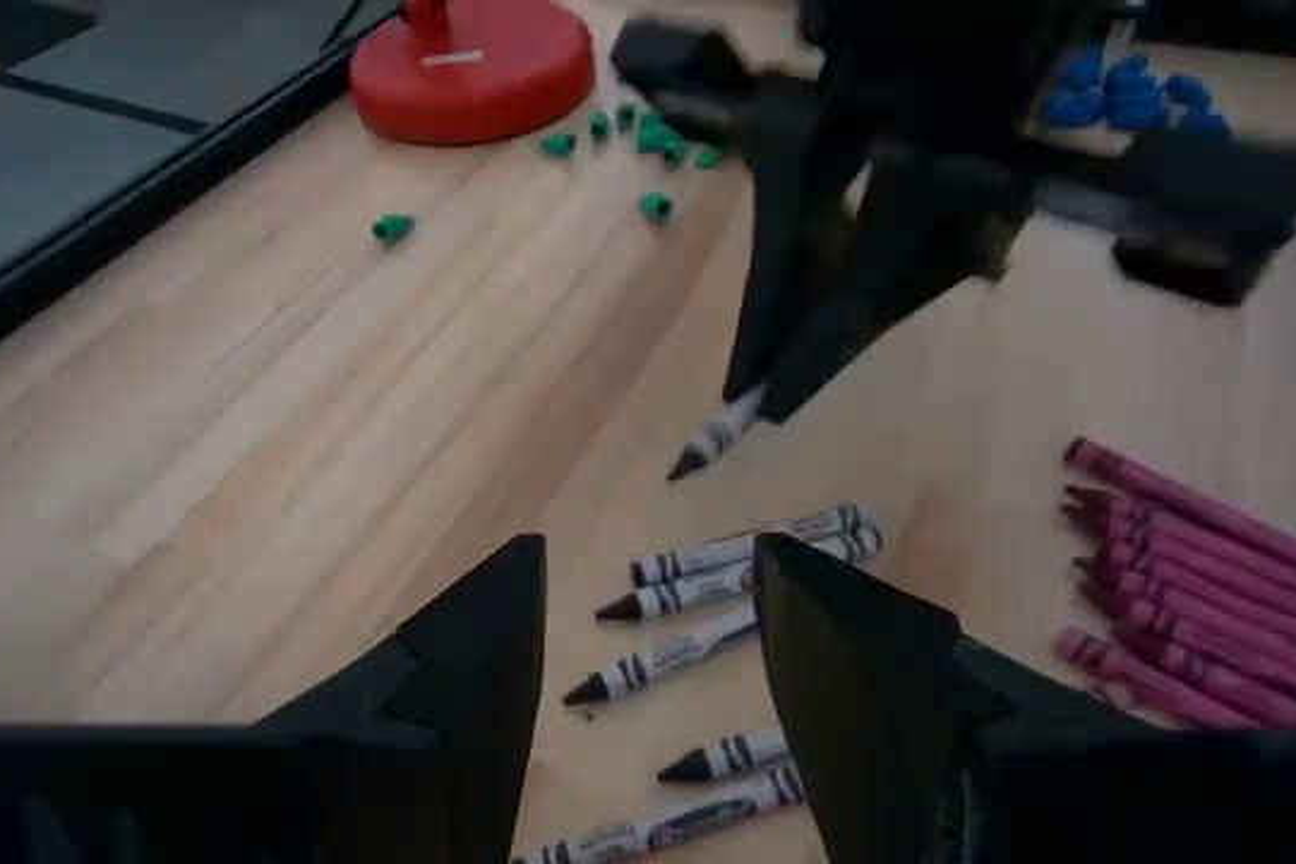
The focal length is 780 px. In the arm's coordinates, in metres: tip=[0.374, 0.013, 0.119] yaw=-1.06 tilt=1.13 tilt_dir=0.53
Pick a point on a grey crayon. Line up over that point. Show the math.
Grey crayon: pixel (766, 793)
Going straight down, the gripper lands at: (654, 846)
Offset right in the picture ≈ 0.029 m
Offset up in the picture ≈ 0.011 m
Picture right, in the arm's axes = (cos(yaw), sin(yaw)) = (cos(-1.06), sin(-1.06)) = (0.489, -0.872)
Picture up, in the arm's axes = (-sin(yaw), cos(yaw)) = (0.872, 0.489)
Move = offset right * picture right + offset up * picture up = 0.029 * (0.489, -0.872) + 0.011 * (0.872, 0.489) = (0.024, -0.020) m
Goal = tip + move = (0.374, 0.013) + (0.024, -0.020) = (0.398, -0.007) m
Distance to move = sqrt(0.024^2 + (-0.020)^2) = 0.031 m
Lined up before the move (within 0.02 m)? 0.031 >= 0.02, so no
